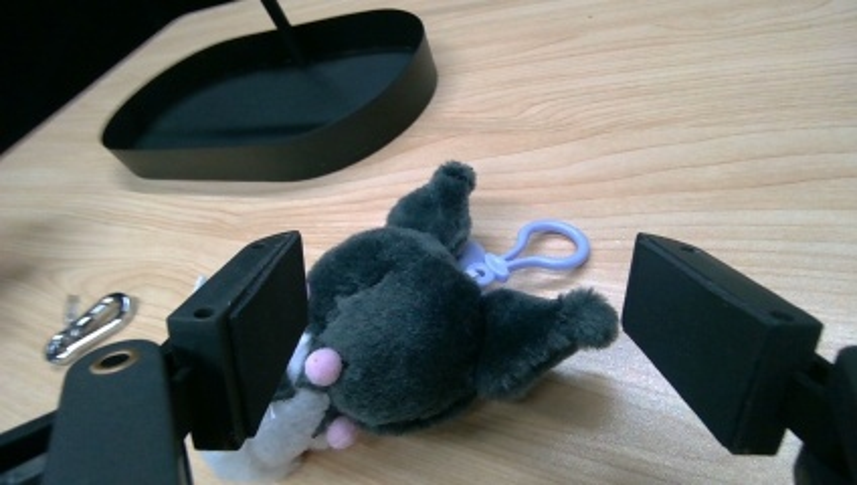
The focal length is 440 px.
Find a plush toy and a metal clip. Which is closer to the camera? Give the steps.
Plush toy: at (421, 344), depth ~ 11.7 cm
Metal clip: at (106, 318), depth ~ 24.0 cm
Compare the depths: 11.7 < 24.0
Closer: plush toy
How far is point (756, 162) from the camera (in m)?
0.172
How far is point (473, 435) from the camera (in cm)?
14.1
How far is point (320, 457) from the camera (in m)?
0.154
